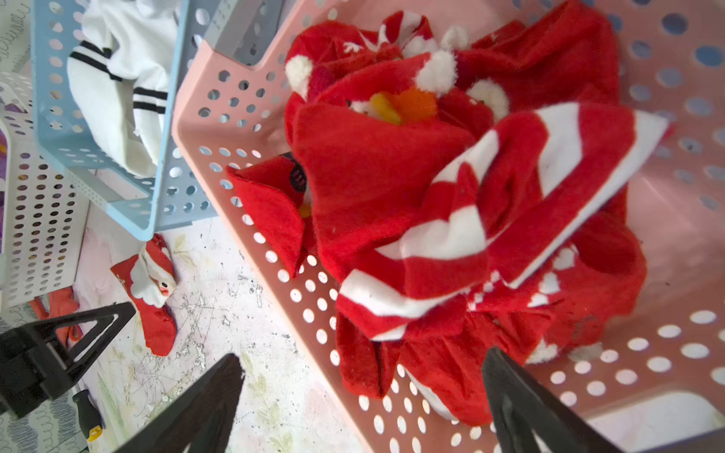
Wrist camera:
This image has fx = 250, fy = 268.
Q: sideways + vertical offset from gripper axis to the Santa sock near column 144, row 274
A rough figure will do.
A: It's 0.28 meters to the left and 0.12 meters down.
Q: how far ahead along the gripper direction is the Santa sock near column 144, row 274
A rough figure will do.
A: About 0.20 meters.
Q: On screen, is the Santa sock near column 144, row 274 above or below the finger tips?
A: In the picture, the Santa sock near column 144, row 274 is above the finger tips.
